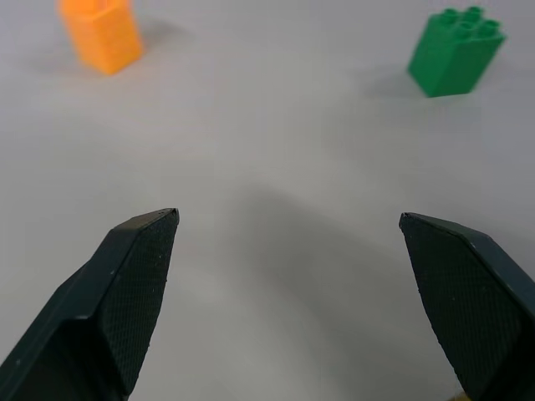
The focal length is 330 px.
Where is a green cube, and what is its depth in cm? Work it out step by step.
Location: (460, 43)
Endpoints: (424, 32), (484, 70)
Size in pixels = sqrt((484 - 424)**2 + (70 - 32)**2) = 71 px
True size ~ 4.2 cm
Depth = focal length * true size / size in pixels = 330 * 4.2 / 71 = 19.5 cm
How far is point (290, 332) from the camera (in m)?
0.115
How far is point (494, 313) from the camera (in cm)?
6.2
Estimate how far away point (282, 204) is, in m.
0.152
